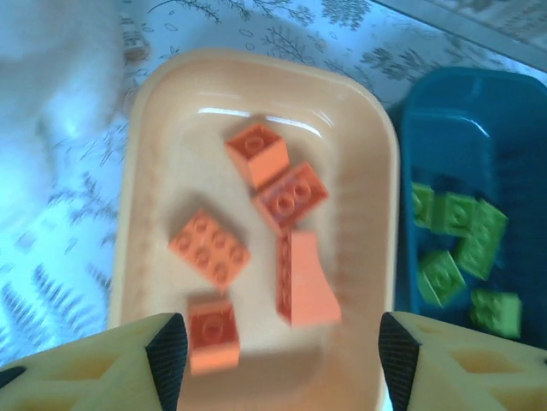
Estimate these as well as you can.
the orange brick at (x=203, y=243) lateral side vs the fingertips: Left
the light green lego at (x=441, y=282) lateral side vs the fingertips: Right
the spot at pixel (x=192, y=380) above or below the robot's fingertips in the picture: Below
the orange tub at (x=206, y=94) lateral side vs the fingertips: Left
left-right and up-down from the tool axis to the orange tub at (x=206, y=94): 4.9 cm left, then 4.2 cm up
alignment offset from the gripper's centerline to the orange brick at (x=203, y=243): 5.0 cm left, then 4.7 cm down
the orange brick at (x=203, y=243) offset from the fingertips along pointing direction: 11.8 cm
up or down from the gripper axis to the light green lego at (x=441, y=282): Down
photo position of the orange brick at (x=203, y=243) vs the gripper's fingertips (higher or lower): Higher
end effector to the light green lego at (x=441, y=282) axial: 15.3 cm
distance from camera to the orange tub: 22.1 cm
